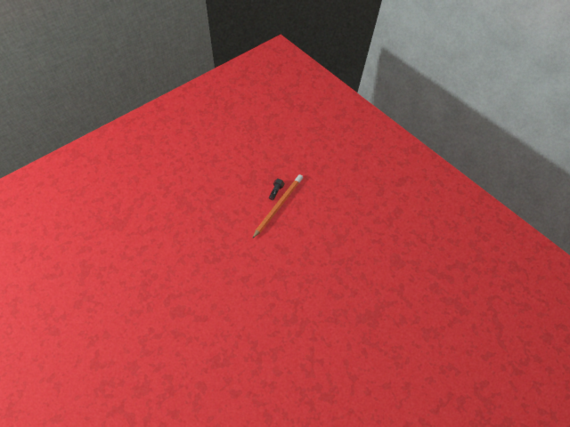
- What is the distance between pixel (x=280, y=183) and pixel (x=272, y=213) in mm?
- Roughly 44 mm.
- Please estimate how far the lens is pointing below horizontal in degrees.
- Roughly 59 degrees.
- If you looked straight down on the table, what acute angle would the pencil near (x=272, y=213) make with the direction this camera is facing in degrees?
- Roughly 28 degrees.
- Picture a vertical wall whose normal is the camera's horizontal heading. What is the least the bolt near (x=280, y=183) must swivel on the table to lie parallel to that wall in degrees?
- Roughly 68 degrees.
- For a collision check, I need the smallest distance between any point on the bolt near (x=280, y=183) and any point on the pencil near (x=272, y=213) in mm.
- Roughly 5 mm.
